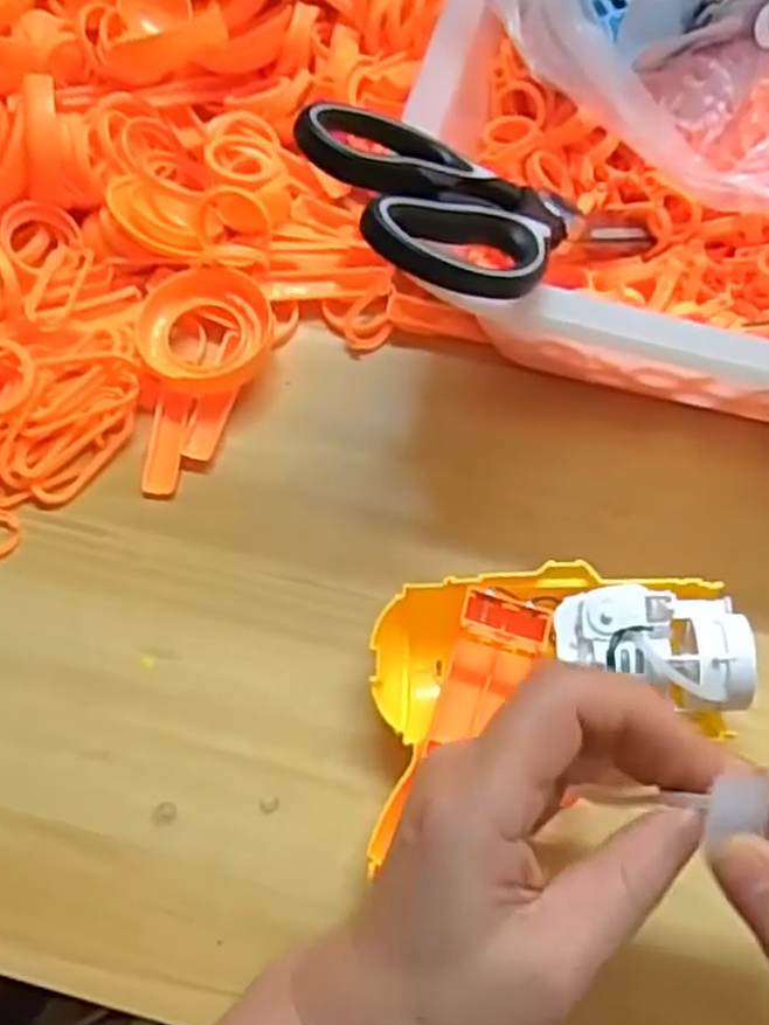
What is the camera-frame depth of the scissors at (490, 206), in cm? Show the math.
Edges: (304, 108), (640, 251)
Physical size parallel to the image plane ~ 13.7 cm
Size in the image = sqrt((640 - 304)**2 + (251 - 108)**2) = 365 px
Focal length ~ 910 px
Depth = focal length * physical size / size in the image = 910 * 13.7 / 365 = 34.2 cm
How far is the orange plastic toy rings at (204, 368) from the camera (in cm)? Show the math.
Edges: (173, 275), (173, 494)
Physical size parallel to the image plane ~ 9.5 cm
Size in the image = 494 - 275 = 219 px
Depth = focal length * physical size / size in the image = 910 * 9.5 / 219 = 39.5 cm
